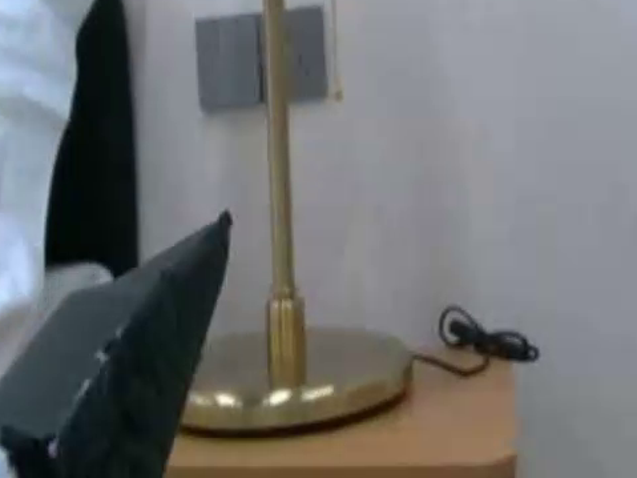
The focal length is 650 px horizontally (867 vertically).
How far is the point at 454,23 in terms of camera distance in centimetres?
79.7

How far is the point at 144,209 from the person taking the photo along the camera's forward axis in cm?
91.7

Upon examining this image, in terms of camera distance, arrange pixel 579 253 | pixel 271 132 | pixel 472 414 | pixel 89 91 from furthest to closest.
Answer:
pixel 89 91 > pixel 579 253 > pixel 271 132 > pixel 472 414

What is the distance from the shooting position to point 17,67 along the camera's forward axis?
30.51 inches

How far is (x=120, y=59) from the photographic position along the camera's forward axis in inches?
35.42

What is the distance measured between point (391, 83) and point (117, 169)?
14.39 inches

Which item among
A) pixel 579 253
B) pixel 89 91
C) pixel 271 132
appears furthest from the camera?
pixel 89 91

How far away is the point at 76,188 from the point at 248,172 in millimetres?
205

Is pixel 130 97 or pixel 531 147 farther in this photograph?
pixel 130 97

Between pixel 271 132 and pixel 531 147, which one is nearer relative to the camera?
pixel 271 132

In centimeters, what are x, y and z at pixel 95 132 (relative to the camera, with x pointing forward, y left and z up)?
(87.5, 27.4, 10.0)

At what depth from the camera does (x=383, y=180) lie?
829 millimetres

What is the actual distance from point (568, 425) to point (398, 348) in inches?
11.59

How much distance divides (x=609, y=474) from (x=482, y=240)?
0.272m

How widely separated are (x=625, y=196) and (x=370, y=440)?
454mm

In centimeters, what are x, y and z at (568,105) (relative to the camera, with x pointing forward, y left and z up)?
(75.8, -30.5, 12.3)

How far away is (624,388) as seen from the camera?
74.8 cm

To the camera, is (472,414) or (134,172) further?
(134,172)

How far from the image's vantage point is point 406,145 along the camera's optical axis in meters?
0.819

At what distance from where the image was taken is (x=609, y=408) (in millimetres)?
755

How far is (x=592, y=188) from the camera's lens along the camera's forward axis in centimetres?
75.2

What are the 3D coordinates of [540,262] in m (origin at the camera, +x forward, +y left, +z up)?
(0.773, -0.275, -0.022)

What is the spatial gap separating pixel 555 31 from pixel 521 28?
4.0cm
